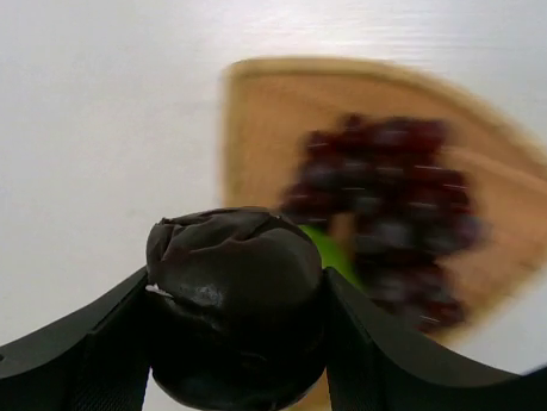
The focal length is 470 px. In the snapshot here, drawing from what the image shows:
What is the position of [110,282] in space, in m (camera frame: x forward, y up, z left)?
(0.349, -0.059, 0.124)

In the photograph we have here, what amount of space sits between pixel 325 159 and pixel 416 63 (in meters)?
0.090

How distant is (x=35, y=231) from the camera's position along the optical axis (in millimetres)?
351

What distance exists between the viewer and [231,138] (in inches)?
11.56

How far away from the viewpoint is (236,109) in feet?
0.951

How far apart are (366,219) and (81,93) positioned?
220 millimetres

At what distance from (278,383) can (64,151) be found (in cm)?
28.3

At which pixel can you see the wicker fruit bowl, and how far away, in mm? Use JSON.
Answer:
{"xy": [272, 111], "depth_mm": 293}

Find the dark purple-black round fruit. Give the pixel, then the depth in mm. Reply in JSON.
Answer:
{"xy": [236, 306], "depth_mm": 110}

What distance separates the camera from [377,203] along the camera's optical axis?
253mm

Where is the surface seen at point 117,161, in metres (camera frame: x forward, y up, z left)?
(0.334, 0.032, 0.112)

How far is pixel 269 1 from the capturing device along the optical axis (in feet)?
0.999

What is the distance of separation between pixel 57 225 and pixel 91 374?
0.956 feet

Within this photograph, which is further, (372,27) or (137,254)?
(137,254)

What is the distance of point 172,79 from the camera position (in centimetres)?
32.0

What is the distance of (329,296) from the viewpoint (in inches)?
5.01

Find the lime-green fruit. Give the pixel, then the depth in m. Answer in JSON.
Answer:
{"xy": [339, 253], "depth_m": 0.263}

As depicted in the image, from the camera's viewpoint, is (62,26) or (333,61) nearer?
(333,61)

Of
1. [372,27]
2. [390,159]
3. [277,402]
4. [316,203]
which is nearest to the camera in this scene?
[277,402]

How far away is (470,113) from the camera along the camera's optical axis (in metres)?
0.275
